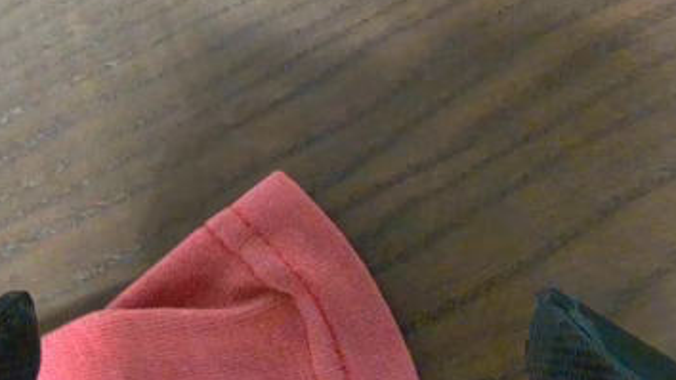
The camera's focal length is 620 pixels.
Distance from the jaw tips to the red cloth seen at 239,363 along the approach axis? 0.7 inches in the pointing direction.
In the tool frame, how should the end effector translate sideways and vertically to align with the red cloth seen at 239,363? The gripper should go 0.3 inches left and 0.9 inches down.
